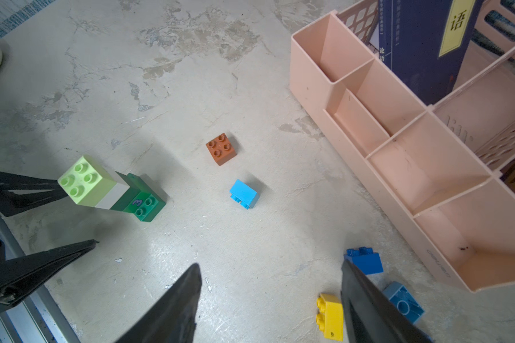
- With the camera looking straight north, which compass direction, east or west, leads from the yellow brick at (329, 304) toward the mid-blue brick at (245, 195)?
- west
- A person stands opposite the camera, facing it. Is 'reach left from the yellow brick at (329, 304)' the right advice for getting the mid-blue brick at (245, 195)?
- no
